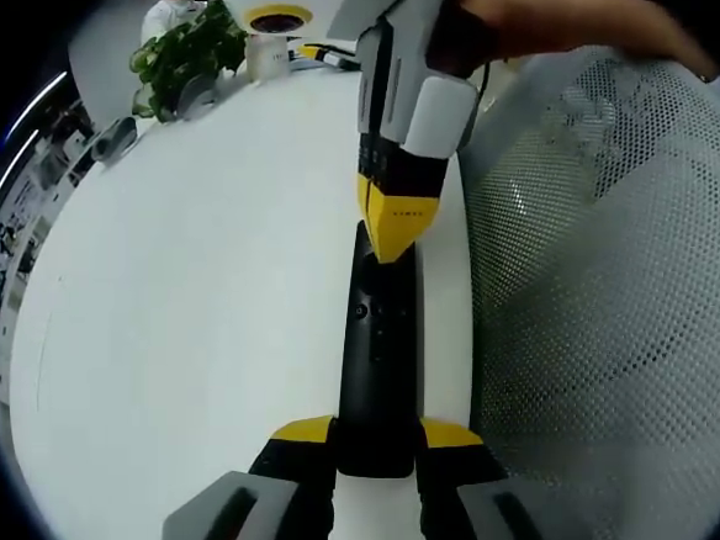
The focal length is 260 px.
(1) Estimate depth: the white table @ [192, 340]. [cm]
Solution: 14.6 centimetres
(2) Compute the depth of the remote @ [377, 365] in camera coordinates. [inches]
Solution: 4.8 inches
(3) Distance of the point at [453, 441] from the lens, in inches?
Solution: 2.8 inches
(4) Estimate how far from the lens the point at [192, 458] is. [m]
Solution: 0.104 metres
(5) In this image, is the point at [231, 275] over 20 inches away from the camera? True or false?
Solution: false
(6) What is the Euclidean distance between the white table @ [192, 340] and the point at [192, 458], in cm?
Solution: 7.9 centimetres
